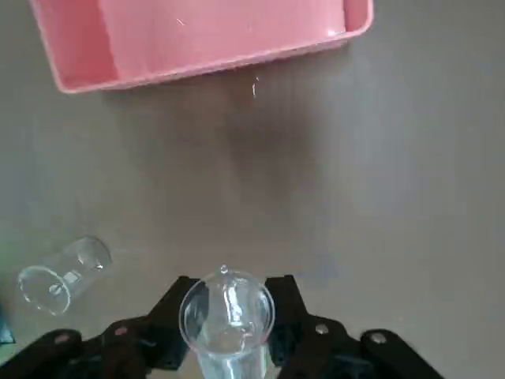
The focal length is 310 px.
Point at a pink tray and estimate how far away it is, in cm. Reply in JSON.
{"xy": [198, 40], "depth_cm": 37.9}
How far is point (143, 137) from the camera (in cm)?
43.2
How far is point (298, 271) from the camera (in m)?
0.443
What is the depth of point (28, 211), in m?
0.507
